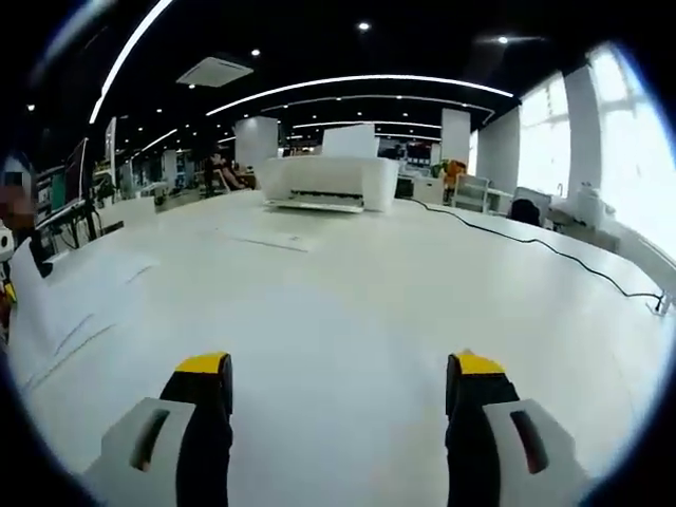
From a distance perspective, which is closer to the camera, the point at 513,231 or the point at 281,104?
the point at 513,231

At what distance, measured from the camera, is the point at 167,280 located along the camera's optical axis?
228 mm

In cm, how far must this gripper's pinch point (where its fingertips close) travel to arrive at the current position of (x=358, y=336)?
4.0

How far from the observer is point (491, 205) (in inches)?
97.18

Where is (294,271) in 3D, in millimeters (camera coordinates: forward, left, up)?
(265, 53, -18)

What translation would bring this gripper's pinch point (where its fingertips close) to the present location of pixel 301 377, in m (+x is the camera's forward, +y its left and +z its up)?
(0.001, 0.035, -0.023)

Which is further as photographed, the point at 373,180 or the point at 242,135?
the point at 242,135

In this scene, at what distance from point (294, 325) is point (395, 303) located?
98 mm

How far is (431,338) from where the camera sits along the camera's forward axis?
16.1 cm

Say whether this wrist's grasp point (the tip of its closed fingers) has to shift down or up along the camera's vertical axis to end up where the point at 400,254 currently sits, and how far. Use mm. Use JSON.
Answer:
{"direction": "up", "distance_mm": 60}

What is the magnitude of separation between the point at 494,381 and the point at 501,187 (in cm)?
523.6

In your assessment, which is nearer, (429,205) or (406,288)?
(406,288)

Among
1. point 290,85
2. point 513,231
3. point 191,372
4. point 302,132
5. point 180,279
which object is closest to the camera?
point 191,372

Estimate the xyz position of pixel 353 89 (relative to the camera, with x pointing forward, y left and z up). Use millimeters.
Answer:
(3982, -337, 3803)

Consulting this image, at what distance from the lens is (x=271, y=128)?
5183 millimetres

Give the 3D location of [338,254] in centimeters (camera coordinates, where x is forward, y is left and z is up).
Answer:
(32.1, 0.0, 0.4)

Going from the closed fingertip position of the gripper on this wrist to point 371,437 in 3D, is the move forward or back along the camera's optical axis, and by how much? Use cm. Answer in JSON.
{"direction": "back", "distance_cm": 4.0}

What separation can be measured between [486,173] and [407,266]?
595.9 centimetres

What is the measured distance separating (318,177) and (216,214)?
321 mm

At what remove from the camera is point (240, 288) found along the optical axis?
0.737ft

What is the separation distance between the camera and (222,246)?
341mm

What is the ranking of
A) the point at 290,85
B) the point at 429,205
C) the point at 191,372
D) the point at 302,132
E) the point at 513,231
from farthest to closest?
the point at 302,132 → the point at 290,85 → the point at 429,205 → the point at 513,231 → the point at 191,372

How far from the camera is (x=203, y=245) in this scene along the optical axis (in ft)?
1.122

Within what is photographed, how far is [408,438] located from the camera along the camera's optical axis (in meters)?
0.085

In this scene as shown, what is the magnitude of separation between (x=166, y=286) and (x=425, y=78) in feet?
14.160

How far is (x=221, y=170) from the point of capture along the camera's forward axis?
8.279ft

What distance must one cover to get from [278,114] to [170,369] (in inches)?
257.97
